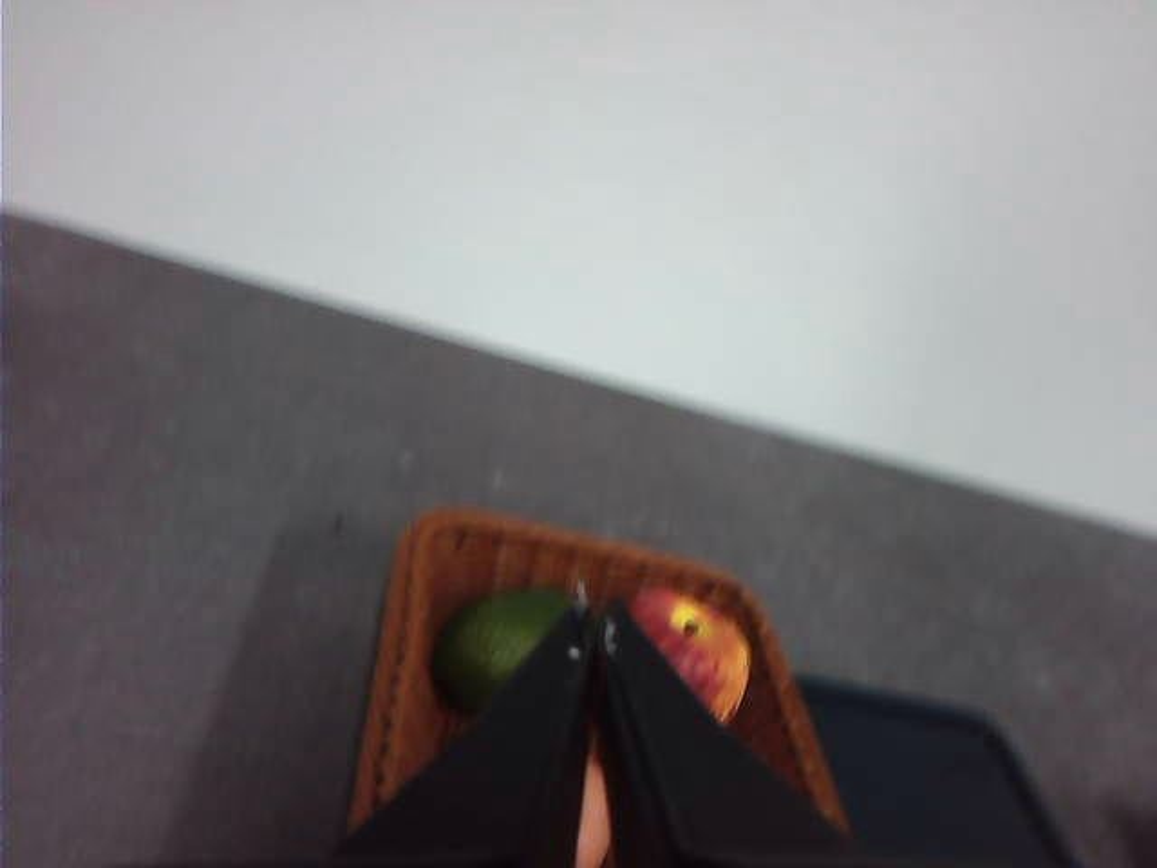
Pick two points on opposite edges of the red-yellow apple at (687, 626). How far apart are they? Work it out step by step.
Actual span ≈ 6.2 cm
Opposite edges: (656, 588), (741, 691)
Span in pixels = √((741 − 656)² + (691 − 588)²) = 134 px
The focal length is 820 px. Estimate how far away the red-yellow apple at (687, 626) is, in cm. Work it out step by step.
Depth = focal length × actual span ÷ span in pixels = 820 × 6.2 ÷ 134 = 37.9 cm
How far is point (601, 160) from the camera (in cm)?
66.1
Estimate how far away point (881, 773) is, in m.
0.463
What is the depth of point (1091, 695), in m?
0.616
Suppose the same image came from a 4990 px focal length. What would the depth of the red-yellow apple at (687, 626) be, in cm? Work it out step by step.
Depth = focal length × actual span ÷ span in pixels = 4990 × 6.2 ÷ 134 = 230.9 cm
